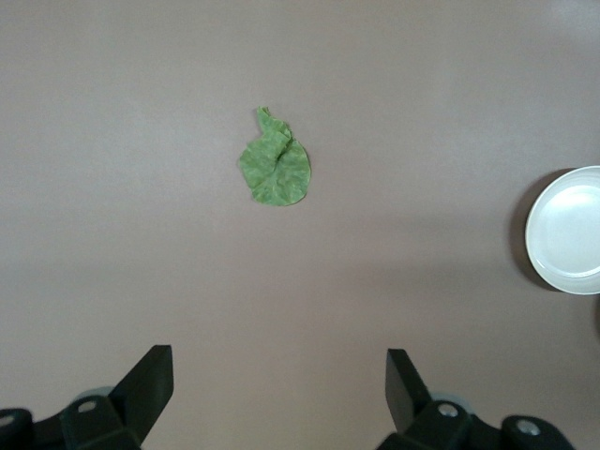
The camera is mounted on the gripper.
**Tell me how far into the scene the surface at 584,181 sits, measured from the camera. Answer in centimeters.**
55.1

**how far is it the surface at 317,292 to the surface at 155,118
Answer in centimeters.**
36.9

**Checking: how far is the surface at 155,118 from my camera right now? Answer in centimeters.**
55.2

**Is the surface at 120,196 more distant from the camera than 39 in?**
no

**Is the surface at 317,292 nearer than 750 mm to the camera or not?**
yes

